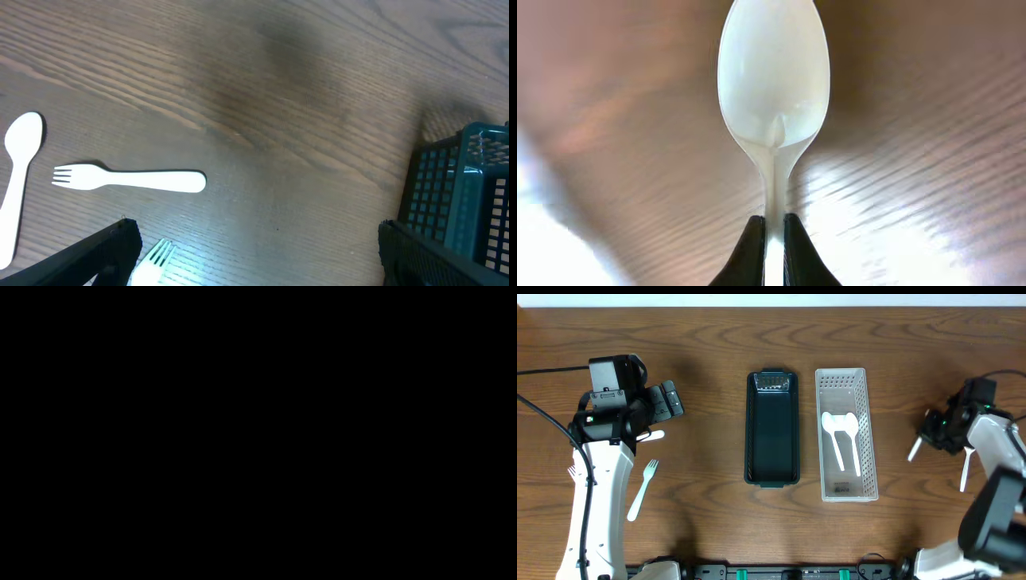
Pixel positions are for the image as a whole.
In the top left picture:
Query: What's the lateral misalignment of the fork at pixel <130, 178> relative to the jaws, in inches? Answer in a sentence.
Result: Compared with the fingertips, the fork at pixel <130, 178> sits off to the side by 5.4 inches to the left.
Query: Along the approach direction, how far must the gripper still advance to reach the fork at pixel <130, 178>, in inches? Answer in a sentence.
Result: The forward offset of the fork at pixel <130, 178> from the gripper's fingertips along the tool axis is 6.5 inches.
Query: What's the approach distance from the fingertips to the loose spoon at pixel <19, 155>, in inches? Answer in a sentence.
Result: The forward distance from the fingertips along the approach axis to the loose spoon at pixel <19, 155> is 6.6 inches.
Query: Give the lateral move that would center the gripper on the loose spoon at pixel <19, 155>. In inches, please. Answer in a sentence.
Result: Measured sideways from the fingers, the position of the loose spoon at pixel <19, 155> is 9.9 inches to the left.
